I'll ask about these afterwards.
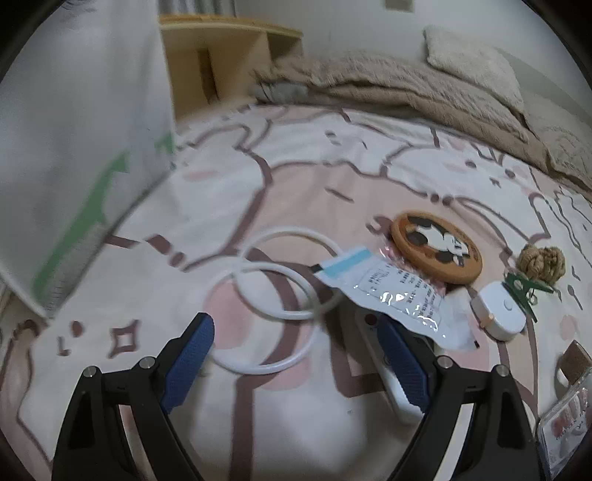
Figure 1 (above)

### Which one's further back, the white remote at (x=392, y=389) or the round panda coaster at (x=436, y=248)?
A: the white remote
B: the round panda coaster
B: the round panda coaster

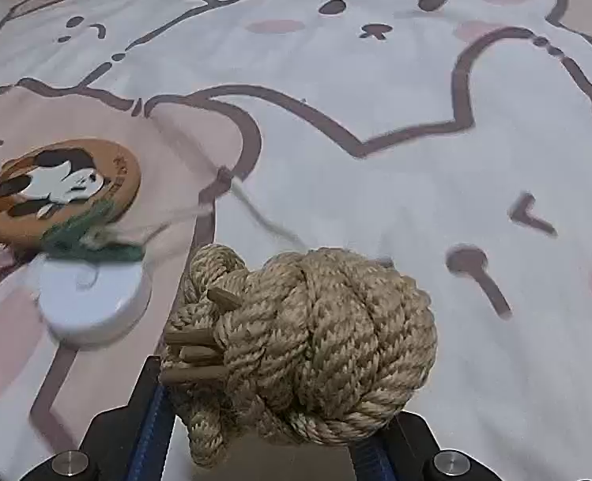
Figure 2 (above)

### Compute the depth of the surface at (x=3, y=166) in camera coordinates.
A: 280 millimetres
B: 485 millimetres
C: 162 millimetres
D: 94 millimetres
A: 280 millimetres

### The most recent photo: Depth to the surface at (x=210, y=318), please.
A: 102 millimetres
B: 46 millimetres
A: 102 millimetres

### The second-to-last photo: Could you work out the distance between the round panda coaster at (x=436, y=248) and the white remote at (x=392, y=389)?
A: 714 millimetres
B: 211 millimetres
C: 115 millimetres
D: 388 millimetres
C: 115 millimetres

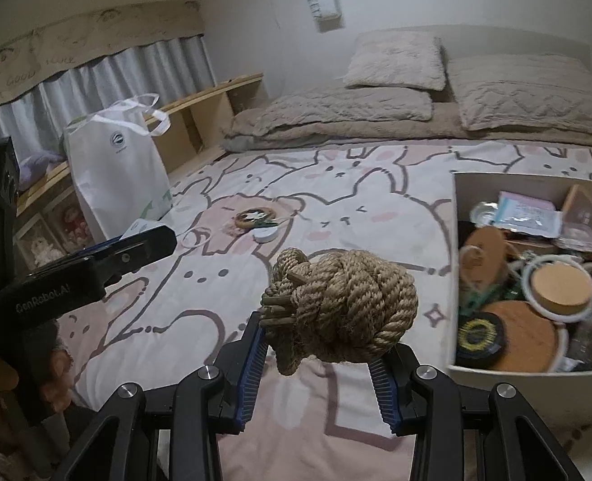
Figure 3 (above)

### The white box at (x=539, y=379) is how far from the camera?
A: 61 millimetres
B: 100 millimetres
B: 100 millimetres

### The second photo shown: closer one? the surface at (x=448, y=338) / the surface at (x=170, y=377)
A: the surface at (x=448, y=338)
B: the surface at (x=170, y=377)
B: the surface at (x=170, y=377)

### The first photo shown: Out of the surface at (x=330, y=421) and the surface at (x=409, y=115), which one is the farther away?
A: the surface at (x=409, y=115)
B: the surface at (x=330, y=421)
A: the surface at (x=409, y=115)

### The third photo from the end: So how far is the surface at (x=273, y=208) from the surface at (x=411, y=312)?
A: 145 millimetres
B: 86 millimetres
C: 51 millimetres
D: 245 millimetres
A: 145 millimetres

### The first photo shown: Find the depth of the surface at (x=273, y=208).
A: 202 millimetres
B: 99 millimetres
A: 202 millimetres

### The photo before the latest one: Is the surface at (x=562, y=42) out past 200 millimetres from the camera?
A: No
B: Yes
B: Yes

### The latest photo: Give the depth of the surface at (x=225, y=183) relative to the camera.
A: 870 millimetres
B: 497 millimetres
A: 870 millimetres

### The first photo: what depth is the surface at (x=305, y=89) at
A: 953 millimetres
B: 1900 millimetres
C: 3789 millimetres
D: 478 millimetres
D: 478 millimetres

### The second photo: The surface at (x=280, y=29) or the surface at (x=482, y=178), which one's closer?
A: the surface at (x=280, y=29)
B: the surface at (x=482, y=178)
B: the surface at (x=482, y=178)

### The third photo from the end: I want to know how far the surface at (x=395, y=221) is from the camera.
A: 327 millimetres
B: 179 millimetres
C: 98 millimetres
B: 179 millimetres

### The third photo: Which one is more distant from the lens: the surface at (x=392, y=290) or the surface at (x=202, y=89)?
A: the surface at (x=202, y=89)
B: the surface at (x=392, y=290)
A: the surface at (x=202, y=89)

